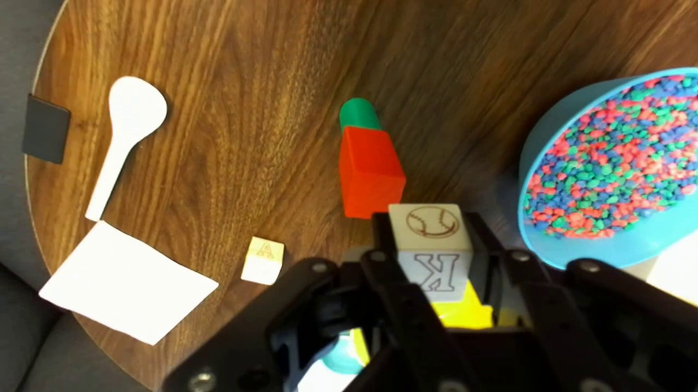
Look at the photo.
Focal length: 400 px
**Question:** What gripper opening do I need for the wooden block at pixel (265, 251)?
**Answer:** Roughly 3.4cm

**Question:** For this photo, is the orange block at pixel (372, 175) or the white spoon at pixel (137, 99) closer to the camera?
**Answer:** The orange block

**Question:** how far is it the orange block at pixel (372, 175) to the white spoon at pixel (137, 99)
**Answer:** Roughly 19.2cm

